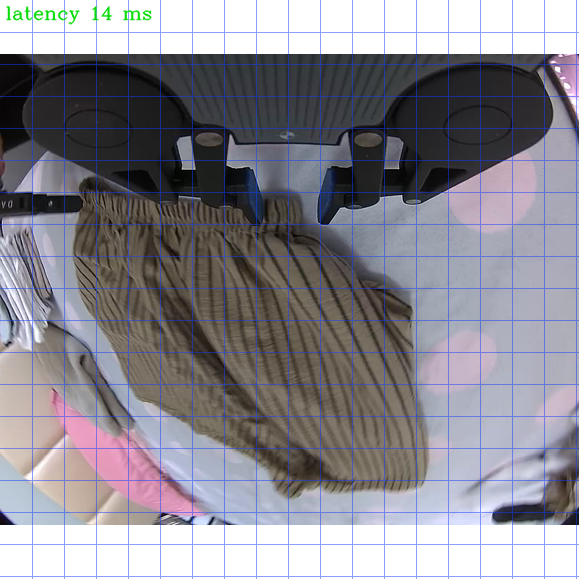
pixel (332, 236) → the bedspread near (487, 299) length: 13.3 cm.
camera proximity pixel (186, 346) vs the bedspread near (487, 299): The bedspread near (487, 299).
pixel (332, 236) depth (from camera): 18.9 cm.
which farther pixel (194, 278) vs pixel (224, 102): Pixel (194, 278).
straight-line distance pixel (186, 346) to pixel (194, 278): 6.7 cm.
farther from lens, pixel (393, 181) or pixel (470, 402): Pixel (470, 402).
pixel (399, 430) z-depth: 21.6 cm.
